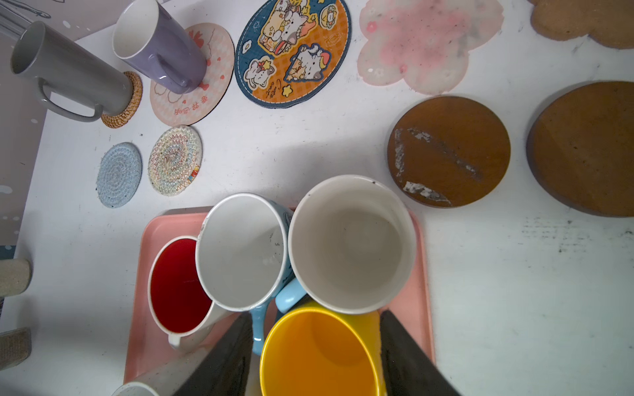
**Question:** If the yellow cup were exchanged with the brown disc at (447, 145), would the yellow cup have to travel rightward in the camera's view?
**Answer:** Yes.

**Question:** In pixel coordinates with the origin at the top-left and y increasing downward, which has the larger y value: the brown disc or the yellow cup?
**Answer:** The yellow cup.

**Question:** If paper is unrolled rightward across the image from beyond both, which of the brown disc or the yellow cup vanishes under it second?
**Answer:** The brown disc.

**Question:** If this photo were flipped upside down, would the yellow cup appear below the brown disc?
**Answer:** No.

